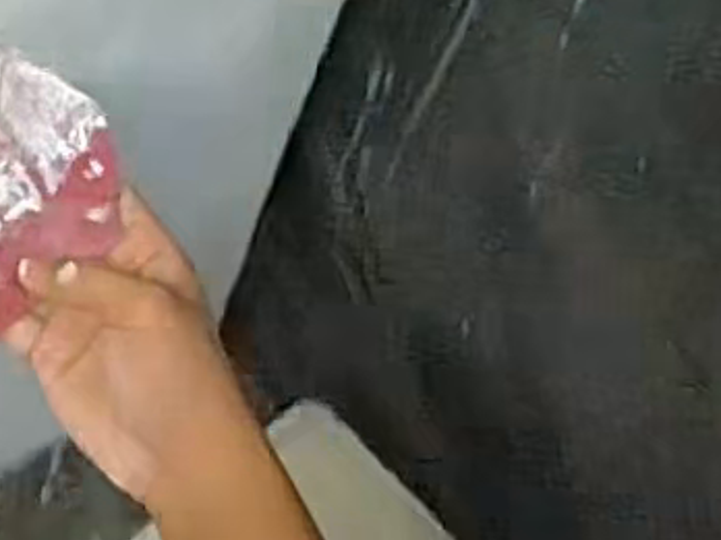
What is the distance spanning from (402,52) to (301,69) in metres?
0.105

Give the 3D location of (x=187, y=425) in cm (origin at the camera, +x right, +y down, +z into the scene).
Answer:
(-6.3, 5.6, 42.0)

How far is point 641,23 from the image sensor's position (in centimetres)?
63.6

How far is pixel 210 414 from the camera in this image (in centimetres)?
42.1

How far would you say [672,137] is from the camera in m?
0.663

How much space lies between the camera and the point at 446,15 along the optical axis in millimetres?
748

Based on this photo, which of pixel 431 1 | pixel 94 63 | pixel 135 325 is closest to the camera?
pixel 135 325

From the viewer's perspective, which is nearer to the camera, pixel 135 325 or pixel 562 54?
pixel 135 325

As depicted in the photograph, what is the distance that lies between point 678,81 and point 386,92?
0.257m

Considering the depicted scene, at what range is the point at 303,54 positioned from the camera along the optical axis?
707 mm

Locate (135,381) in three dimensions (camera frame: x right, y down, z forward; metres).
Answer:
(-0.082, 0.041, 0.421)

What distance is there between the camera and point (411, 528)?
0.937 meters

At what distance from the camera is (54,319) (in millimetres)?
449

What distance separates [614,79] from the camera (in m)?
0.675

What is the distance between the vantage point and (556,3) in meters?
0.675

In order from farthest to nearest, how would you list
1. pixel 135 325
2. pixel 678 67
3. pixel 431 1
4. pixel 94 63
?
pixel 431 1 → pixel 678 67 → pixel 94 63 → pixel 135 325

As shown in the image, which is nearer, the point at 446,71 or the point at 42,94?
the point at 42,94

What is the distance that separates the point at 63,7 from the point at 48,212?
0.129 m

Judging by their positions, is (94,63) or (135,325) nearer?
(135,325)

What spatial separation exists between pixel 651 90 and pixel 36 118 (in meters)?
0.361

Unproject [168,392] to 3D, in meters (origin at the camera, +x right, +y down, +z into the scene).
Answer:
(-0.069, 0.044, 0.419)

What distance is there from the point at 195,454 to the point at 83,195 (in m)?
0.113

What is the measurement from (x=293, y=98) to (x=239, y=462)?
374mm
